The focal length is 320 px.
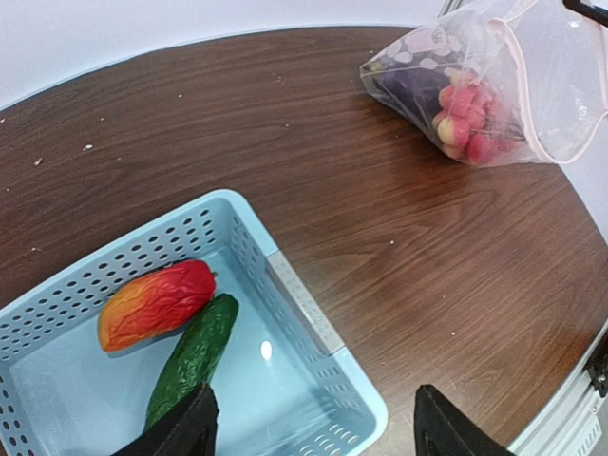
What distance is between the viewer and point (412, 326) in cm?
30.1

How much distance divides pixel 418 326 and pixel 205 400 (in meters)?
0.262

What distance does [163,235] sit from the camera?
0.732 feet

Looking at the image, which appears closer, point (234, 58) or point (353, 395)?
point (353, 395)

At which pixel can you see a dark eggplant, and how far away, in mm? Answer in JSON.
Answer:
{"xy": [408, 85], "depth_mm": 375}

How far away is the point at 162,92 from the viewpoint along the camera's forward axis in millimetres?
374

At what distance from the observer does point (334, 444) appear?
19.4 centimetres

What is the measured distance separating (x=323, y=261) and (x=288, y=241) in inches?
1.57

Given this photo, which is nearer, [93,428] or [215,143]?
[93,428]

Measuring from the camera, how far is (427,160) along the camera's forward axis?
1.329 ft

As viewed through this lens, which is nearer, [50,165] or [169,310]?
[169,310]

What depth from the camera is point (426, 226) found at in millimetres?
356

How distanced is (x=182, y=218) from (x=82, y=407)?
0.198 meters

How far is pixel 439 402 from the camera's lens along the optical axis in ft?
0.254

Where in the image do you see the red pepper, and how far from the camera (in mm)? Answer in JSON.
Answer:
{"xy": [158, 302], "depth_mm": 223}

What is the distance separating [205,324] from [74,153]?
28.3 cm

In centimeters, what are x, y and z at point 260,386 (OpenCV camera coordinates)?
(-4.4, 12.7, 25.0)

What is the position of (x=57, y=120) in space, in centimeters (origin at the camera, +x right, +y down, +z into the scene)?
(-35.4, -16.3, 32.7)

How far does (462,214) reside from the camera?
1.238 ft
